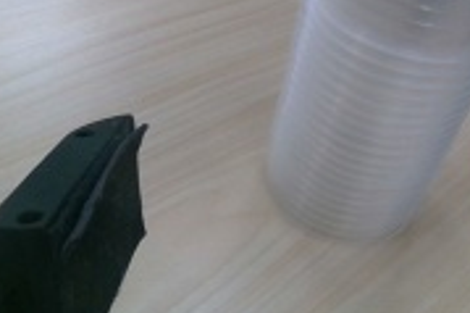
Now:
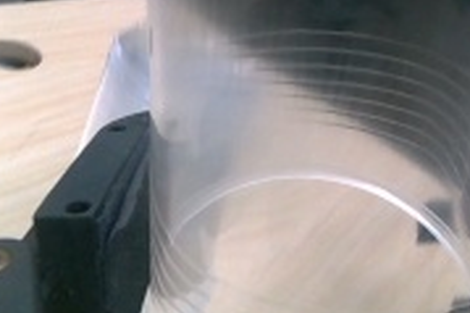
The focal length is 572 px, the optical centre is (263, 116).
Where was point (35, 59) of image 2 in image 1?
out of view
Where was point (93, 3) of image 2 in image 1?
out of view
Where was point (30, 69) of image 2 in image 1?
out of view
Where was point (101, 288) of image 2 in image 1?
on the gripper
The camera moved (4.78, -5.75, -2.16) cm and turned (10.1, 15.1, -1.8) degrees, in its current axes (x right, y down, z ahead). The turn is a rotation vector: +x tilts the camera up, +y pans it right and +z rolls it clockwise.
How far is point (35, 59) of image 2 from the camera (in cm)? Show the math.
Match in image 1: out of view, so can't triangulate
Estimated depth ≈ 49.4 cm
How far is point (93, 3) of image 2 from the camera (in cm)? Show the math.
Match in image 1: out of view, so can't triangulate
Estimated depth ≈ 62.4 cm
